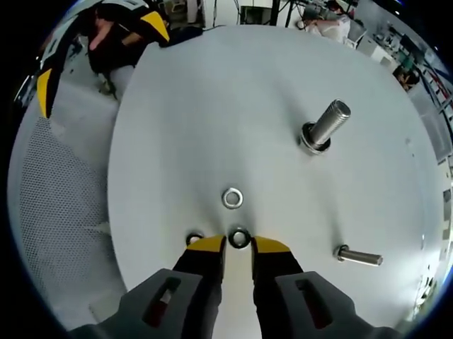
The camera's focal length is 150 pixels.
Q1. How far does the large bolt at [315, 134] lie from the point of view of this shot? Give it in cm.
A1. 12.4 centimetres.

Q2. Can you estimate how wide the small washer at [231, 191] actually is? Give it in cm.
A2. 1.9 centimetres.

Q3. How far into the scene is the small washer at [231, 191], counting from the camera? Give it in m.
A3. 0.135 metres.

